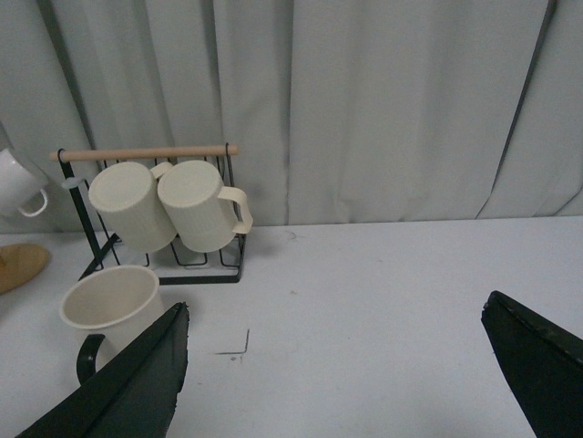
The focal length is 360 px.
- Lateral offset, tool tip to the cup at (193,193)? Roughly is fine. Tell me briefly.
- Looks like 12 centimetres left.
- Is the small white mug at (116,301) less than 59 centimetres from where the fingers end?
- Yes.
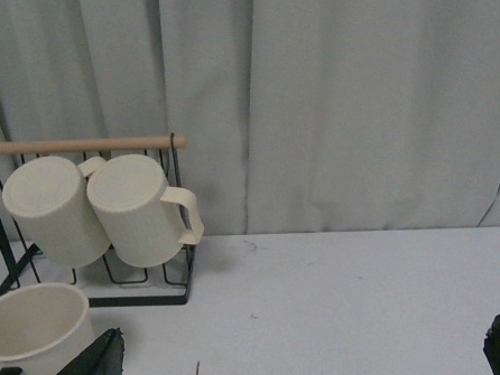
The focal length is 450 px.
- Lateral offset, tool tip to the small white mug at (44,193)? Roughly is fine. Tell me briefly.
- Looks like 20 centimetres left.
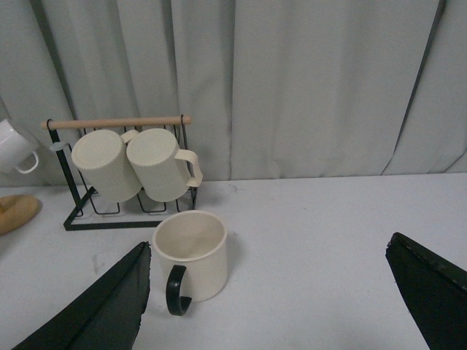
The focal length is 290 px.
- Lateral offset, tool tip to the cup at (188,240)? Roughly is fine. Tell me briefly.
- Looks like 8 centimetres left.
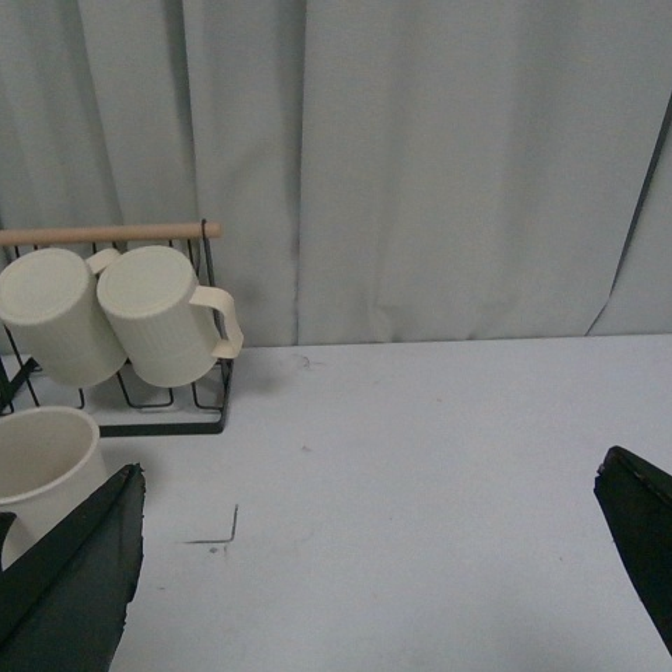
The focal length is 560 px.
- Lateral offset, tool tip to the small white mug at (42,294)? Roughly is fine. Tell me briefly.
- Looks like 20 centimetres left.
